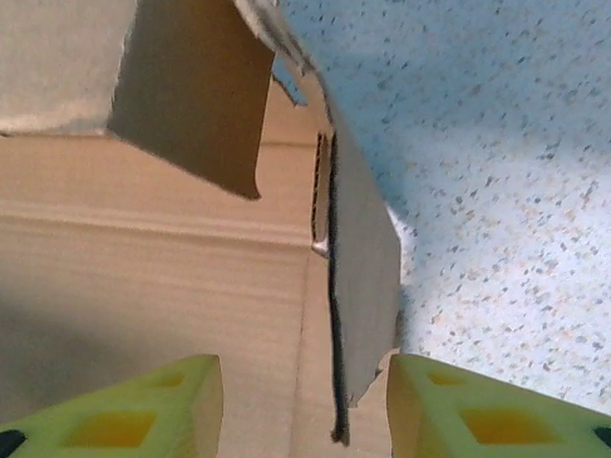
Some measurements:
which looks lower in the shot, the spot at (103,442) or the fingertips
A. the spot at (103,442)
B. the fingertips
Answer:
A
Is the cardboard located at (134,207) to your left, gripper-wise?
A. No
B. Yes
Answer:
B
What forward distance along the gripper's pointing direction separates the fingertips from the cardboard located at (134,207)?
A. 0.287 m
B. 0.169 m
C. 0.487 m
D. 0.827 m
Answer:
B
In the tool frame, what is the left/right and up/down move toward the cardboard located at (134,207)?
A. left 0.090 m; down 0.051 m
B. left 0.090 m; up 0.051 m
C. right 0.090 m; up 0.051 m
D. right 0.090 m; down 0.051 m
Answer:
A
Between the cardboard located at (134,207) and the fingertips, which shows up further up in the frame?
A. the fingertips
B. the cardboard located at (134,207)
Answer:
B
